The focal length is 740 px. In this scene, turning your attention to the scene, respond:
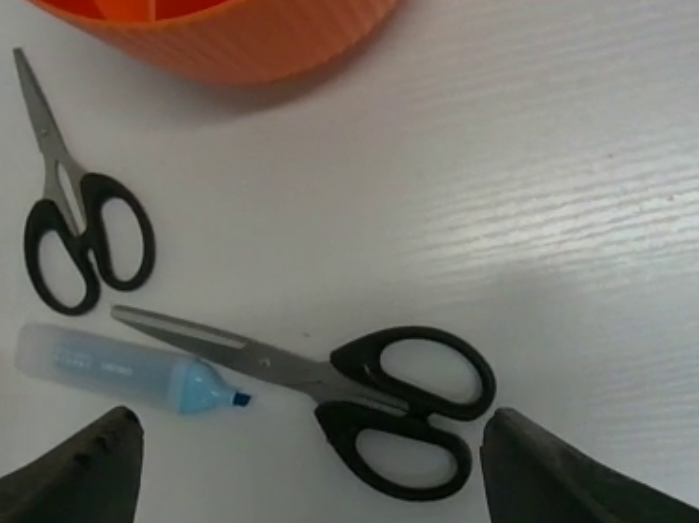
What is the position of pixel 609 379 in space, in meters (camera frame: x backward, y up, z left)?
(-0.261, -0.042, -0.092)

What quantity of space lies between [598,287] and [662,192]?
0.04 m

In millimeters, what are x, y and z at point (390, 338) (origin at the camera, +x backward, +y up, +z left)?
(-273, -29, -15)

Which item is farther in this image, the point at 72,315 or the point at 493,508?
the point at 72,315

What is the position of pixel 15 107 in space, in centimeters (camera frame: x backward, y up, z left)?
(-31.4, 6.6, 14.3)

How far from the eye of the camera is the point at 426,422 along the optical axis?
0.27m

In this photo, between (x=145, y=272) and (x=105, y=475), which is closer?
(x=105, y=475)

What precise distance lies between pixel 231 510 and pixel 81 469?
196 millimetres

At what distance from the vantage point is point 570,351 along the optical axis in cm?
26.4

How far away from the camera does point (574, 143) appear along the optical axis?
0.27m

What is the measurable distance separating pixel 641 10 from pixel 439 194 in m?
0.09

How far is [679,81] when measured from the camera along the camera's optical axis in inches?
10.17

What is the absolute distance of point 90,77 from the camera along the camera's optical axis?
30.6 centimetres

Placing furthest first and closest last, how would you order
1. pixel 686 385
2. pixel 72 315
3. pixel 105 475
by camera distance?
pixel 72 315, pixel 686 385, pixel 105 475

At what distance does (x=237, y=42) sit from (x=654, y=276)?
16.0cm

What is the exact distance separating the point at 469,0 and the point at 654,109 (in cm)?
7.6

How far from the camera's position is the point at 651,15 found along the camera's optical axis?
0.856 feet

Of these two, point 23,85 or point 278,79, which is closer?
point 278,79

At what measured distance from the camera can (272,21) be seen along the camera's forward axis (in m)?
0.21

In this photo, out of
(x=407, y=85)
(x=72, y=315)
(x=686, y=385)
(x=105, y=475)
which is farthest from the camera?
(x=72, y=315)

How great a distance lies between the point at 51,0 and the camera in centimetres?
23.4

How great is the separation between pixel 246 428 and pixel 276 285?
0.191 ft

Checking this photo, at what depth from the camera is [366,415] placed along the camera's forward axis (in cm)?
27.3
